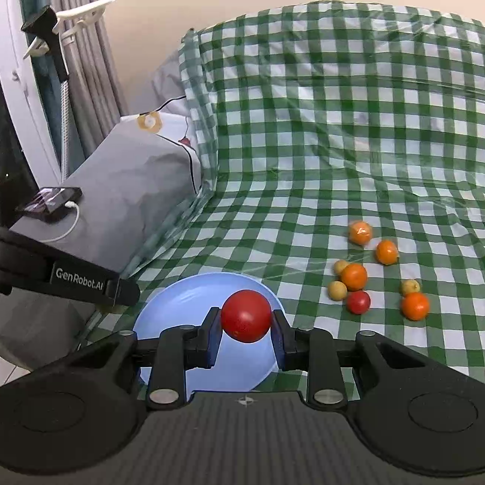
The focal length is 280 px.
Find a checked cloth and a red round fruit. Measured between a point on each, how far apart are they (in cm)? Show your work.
Checked cloth: pixel (405, 120), depth ~ 48.6 cm
Red round fruit: pixel (246, 312), depth ~ 13.0 cm
Offset in the image plane ~ 46.3 cm
Depth offset = 48.6 - 13.0 = 35.6 cm
Total distance = sqrt(offset in the image plane**2 + depth offset**2) = sqrt(46.3**2 + 35.6**2) = 58.4 cm
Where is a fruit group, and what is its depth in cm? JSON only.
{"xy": [353, 275], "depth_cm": 36.2}
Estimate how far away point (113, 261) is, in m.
0.411
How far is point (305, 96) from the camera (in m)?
0.543
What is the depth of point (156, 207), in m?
0.498
